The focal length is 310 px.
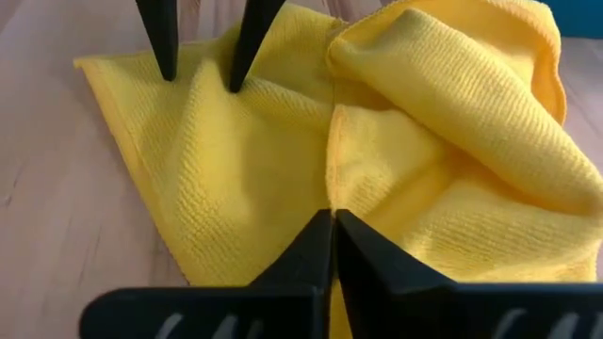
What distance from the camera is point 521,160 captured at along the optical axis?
12.0 cm

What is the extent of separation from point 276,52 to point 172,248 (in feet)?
0.394

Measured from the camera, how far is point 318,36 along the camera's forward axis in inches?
7.12

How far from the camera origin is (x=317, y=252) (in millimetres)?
72

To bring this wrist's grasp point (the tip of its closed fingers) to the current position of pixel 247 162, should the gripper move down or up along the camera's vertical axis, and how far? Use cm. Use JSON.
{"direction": "up", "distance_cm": 2.2}

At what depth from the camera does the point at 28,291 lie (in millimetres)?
98

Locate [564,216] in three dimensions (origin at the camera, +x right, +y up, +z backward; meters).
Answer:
(0.098, -0.017, -0.115)

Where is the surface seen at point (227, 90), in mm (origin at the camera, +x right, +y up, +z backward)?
(-40, 40, -155)

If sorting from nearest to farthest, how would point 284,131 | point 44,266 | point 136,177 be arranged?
point 44,266 → point 136,177 → point 284,131

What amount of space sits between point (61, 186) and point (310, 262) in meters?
0.110

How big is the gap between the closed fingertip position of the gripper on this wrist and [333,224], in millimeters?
16

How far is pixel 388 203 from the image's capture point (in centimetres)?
12.9

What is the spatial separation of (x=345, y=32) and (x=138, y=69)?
0.107 m

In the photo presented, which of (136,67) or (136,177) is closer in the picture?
(136,177)

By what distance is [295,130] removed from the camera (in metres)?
0.148

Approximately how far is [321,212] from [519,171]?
84mm

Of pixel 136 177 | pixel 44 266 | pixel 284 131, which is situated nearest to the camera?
pixel 44 266

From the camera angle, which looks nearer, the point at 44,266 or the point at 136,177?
the point at 44,266

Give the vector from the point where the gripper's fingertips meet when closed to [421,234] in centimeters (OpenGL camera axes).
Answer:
(3.3, -0.6, -0.6)

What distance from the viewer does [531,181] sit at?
120 mm

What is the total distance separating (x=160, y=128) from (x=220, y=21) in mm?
92

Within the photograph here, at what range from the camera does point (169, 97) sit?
147 millimetres

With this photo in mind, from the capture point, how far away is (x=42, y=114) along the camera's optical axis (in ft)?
0.440

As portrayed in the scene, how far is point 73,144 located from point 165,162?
0.041 m

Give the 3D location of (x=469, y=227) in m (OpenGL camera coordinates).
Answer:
(0.061, -0.022, -0.115)

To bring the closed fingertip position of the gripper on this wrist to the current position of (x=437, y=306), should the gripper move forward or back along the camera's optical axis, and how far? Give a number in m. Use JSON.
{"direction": "back", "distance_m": 0.069}
